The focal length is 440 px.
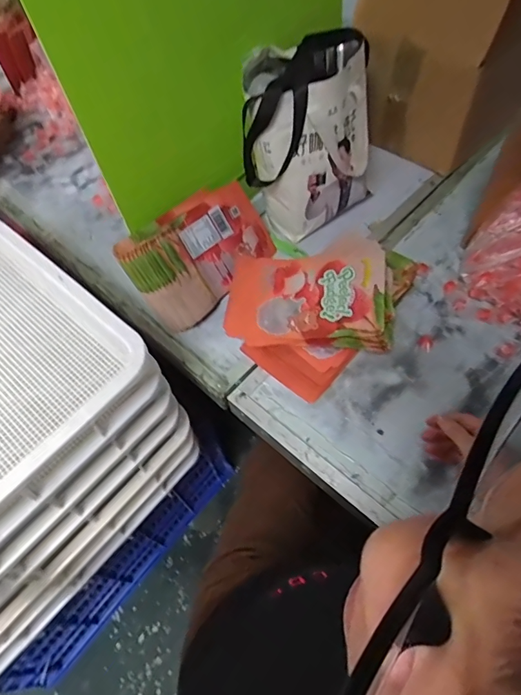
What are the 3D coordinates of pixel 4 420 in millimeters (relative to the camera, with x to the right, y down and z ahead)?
(-331, 94, 564)

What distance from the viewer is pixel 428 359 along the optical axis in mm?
722

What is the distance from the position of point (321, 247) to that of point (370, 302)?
86.6cm

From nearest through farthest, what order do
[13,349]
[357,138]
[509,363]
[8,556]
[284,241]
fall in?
[8,556] < [13,349] < [509,363] < [357,138] < [284,241]

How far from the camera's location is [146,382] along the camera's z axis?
0.562 meters

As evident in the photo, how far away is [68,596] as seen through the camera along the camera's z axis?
2.328 ft

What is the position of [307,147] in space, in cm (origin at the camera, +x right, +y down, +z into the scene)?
(8.0, -33.6, 73.2)

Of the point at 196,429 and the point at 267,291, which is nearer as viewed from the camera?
the point at 267,291

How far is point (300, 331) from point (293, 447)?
18.4 cm

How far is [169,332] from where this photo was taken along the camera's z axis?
2.568 ft

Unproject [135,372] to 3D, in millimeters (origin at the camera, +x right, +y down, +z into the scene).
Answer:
(-153, 31, 531)

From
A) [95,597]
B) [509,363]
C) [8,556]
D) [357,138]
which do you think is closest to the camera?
[8,556]

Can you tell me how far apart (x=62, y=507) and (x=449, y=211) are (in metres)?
0.877

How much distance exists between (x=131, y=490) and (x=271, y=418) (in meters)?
0.254

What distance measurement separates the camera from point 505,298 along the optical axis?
2.425 feet

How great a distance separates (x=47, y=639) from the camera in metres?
0.953

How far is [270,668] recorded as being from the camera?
1.846ft

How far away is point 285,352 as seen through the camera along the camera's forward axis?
27.85 inches

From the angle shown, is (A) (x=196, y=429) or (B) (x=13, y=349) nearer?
(B) (x=13, y=349)

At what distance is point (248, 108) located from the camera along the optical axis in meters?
0.690

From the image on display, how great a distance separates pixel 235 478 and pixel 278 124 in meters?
0.934

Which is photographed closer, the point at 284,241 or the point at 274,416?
the point at 274,416

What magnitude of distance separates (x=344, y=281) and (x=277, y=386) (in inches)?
7.90
